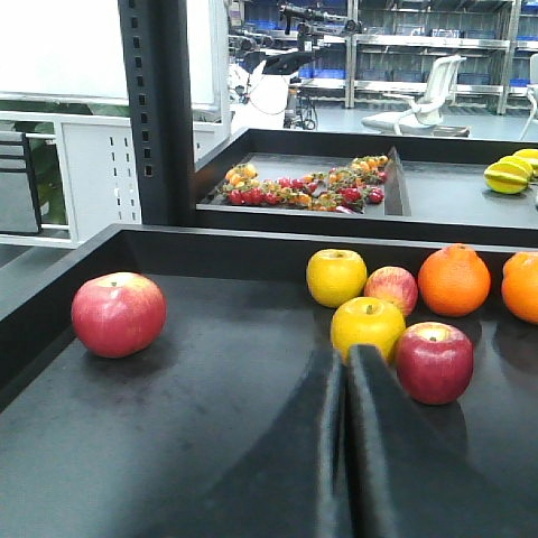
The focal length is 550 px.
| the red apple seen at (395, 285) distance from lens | 0.69 m |
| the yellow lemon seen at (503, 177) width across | 0.10 m |
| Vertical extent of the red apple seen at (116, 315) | 0.08 m |
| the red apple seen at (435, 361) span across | 0.08 m |
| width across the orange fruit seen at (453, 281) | 0.09 m |
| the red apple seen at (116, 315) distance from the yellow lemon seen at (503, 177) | 0.95 m |
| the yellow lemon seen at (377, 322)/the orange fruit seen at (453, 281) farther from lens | the orange fruit |
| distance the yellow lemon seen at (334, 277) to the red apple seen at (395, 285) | 0.08 m |
